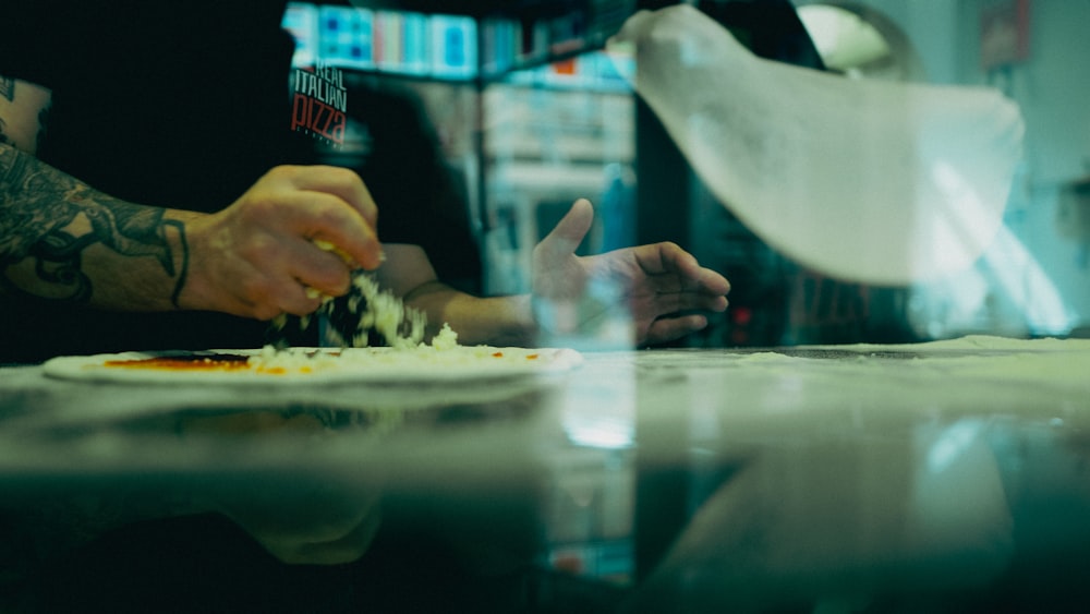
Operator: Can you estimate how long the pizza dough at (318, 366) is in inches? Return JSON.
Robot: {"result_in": 13}
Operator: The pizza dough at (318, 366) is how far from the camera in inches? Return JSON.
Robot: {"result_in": 22}
